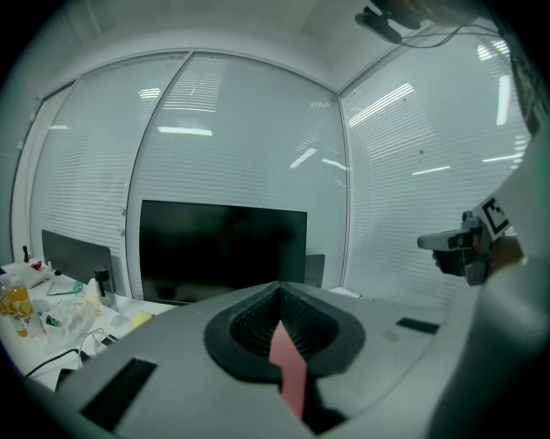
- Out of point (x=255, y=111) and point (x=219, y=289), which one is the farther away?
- Point (x=255, y=111).
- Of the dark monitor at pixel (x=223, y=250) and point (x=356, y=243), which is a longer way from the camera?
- Point (x=356, y=243).
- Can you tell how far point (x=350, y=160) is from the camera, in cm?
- 85 centimeters.
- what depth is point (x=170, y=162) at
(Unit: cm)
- 50 centimeters.
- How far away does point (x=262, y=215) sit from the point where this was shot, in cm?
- 46 centimeters.
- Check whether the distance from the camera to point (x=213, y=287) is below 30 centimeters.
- No.
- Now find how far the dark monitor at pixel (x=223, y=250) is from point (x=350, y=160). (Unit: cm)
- 101 centimeters.
